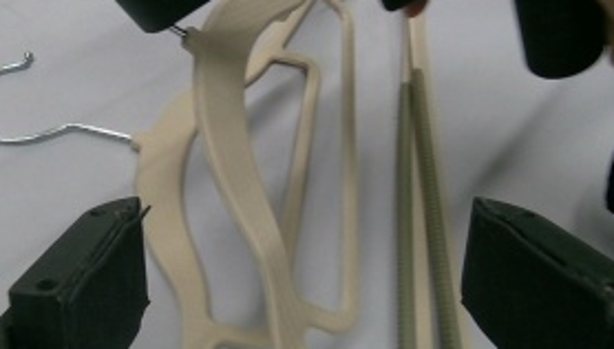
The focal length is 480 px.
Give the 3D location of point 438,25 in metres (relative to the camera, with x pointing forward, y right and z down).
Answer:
(0.305, 0.078, -0.090)

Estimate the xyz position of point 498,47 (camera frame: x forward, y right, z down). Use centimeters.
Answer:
(30.5, 11.3, -7.6)

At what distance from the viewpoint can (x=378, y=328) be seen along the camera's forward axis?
0.179 meters

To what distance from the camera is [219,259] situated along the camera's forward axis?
0.180m

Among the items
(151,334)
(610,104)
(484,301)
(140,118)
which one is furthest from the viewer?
(610,104)

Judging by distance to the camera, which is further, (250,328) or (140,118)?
(140,118)

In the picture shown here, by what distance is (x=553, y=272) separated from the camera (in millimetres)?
80

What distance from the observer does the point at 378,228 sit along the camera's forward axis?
0.206m

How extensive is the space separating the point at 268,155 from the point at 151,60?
3.08 inches

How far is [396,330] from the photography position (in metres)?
0.180

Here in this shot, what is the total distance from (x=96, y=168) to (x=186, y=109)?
0.050m

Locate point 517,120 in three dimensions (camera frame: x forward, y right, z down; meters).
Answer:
(0.268, 0.110, -0.028)

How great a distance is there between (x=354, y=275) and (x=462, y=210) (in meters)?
0.064

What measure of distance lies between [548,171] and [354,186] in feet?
0.341

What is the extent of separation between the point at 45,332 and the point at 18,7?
0.232 m

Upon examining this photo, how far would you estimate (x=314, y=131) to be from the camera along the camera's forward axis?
23.0 centimetres

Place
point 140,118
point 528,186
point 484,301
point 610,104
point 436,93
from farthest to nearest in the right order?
point 610,104
point 436,93
point 528,186
point 140,118
point 484,301

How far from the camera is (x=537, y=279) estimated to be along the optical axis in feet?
0.272

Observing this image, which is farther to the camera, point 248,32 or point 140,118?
point 140,118

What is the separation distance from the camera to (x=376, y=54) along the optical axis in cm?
27.5

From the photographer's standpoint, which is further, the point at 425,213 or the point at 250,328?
the point at 425,213

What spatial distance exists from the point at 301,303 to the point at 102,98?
0.128 meters

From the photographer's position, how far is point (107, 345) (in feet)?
0.247
